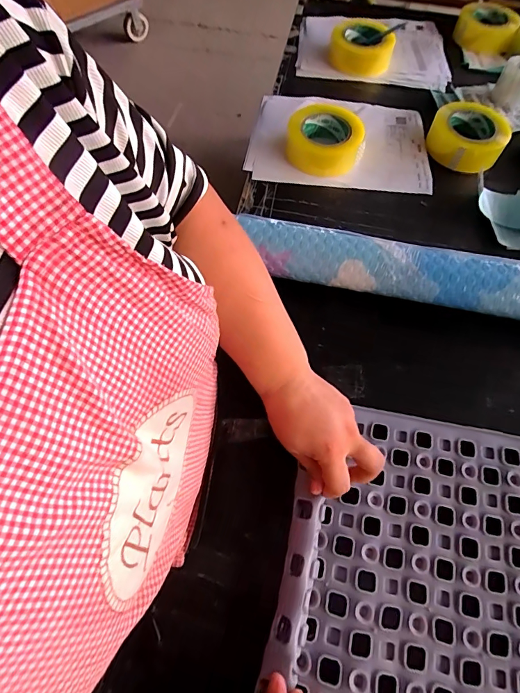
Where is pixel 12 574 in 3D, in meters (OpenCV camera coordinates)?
(-0.107, 0.097, 0.186)

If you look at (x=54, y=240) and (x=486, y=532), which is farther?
(x=486, y=532)

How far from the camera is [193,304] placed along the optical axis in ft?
0.830

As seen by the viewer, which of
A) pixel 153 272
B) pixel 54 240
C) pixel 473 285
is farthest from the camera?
pixel 473 285

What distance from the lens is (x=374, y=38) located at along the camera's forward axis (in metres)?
0.778

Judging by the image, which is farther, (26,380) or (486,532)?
(486,532)

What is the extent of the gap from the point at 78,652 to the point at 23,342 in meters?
0.161

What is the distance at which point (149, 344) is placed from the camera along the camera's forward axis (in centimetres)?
23.4

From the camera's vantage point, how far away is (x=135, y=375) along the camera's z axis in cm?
23.0

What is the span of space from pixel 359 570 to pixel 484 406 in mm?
238

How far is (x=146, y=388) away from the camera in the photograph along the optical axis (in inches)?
9.43

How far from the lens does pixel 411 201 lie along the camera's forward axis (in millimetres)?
608

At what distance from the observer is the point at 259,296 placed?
37.7cm

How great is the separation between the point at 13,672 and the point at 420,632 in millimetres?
343

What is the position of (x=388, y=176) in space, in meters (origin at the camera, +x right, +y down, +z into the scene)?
(0.211, -0.281, 0.617)

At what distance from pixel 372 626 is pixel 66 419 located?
0.350 m

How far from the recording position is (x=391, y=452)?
0.449m

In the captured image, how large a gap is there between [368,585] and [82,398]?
340 mm

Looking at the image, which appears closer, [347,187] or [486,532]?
[486,532]

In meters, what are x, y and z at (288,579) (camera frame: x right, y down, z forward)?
(0.027, 0.213, 0.387)

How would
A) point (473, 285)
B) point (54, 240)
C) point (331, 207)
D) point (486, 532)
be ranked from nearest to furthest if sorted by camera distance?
point (54, 240), point (486, 532), point (473, 285), point (331, 207)

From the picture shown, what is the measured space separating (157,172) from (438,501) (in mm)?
424

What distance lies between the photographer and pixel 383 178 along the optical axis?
61.4 centimetres
